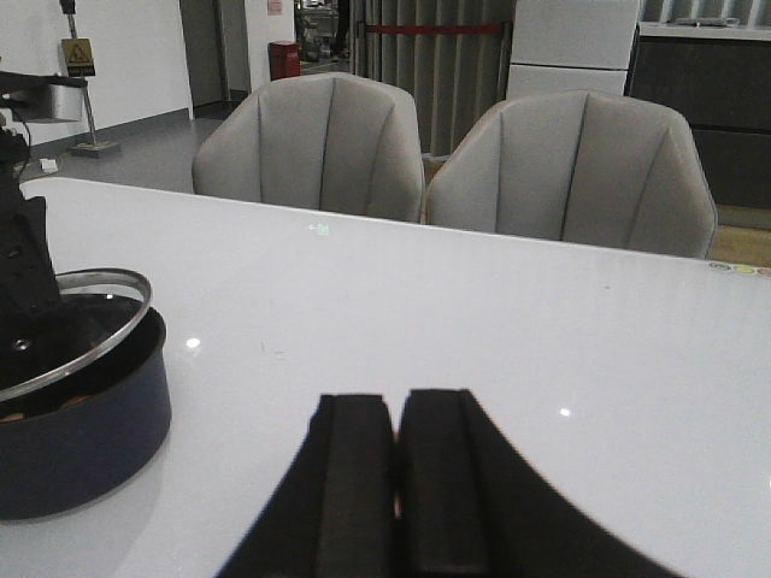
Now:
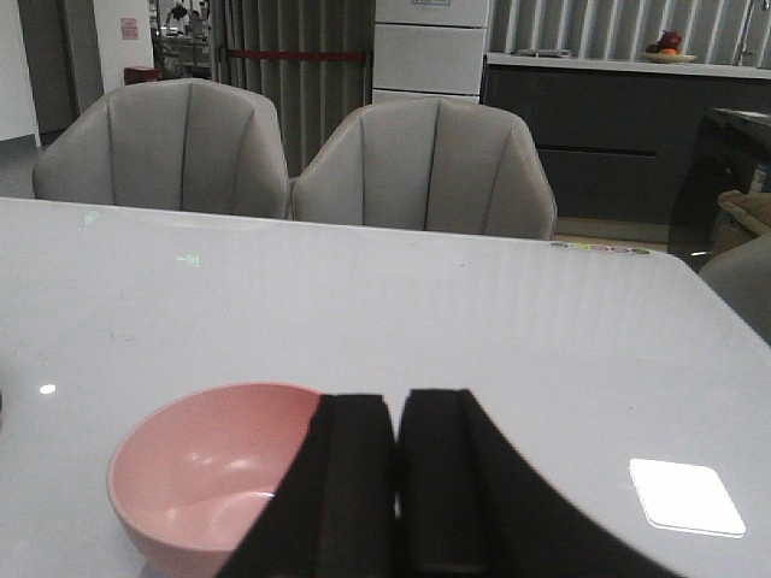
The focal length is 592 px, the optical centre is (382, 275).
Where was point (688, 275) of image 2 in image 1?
out of view
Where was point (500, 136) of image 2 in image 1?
[655, 135]
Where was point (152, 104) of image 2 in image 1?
[298, 99]
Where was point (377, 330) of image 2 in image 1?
[515, 360]
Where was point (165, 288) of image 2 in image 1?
[309, 297]
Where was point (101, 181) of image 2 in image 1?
[250, 173]
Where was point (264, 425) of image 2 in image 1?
hidden
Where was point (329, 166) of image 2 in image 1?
[466, 164]
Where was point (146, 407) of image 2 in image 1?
[294, 428]
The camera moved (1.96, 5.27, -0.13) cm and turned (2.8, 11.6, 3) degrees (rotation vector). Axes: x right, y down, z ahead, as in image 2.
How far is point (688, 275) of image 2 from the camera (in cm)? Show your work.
In image 1: out of view, so can't triangulate
Depth by eye ≈ 75.8 cm
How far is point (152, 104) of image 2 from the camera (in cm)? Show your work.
In image 1: (298, 99)
Lens distortion: small
Without the rotation = (298, 99) rotated by (-2.8, -11.6, -3) degrees = (163, 130)
Shift in y = 130 - 104 = 26 px
Pixels from centre = 130 - 275 = -145 px
Depth = (focal length · move down - pixels from centre · move ahead) / shift = (592 · 5.27 - (-145) · (-0.13)) / 26 = (3119.84 - 18.85) / 26 = 3100.99 / 26 = 119.3 cm
